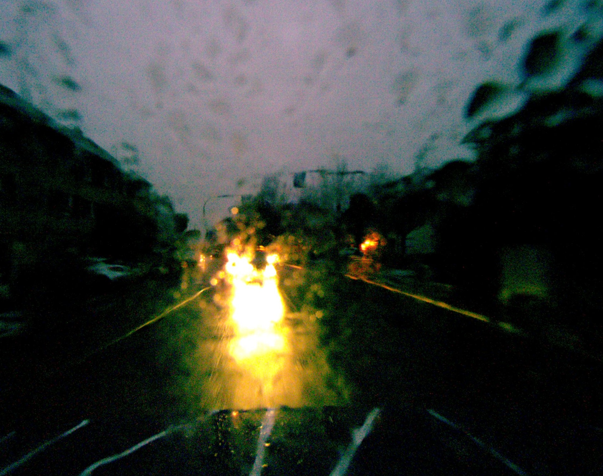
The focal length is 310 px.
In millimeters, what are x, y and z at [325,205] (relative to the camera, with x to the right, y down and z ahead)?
(2108, -2956, 28752)

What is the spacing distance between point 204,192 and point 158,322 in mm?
18256

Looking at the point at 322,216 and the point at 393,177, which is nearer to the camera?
the point at 322,216

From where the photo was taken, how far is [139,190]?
26.3 metres

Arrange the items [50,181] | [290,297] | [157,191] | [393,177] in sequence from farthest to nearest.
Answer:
[393,177], [157,191], [50,181], [290,297]

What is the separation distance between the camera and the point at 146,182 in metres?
27.5

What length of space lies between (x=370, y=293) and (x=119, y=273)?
9763 millimetres

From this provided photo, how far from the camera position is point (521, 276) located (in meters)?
7.33

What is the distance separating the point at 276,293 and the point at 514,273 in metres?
7.81

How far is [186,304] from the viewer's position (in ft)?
32.4

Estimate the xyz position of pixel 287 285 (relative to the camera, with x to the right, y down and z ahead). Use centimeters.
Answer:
(-69, 233, 1514)

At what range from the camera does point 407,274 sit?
60.6ft

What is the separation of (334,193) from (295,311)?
1874cm

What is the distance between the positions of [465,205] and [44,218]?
17.9 m

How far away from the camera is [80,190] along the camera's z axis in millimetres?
17527

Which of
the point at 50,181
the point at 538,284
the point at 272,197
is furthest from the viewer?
the point at 272,197

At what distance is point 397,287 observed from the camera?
510 inches

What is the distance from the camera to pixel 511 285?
7.67 m

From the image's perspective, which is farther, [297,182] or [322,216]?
[322,216]

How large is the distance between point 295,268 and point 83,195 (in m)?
16.6

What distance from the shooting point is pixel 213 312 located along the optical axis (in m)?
8.68

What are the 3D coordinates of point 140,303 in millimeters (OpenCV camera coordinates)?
(-5417, 2185, 9940)
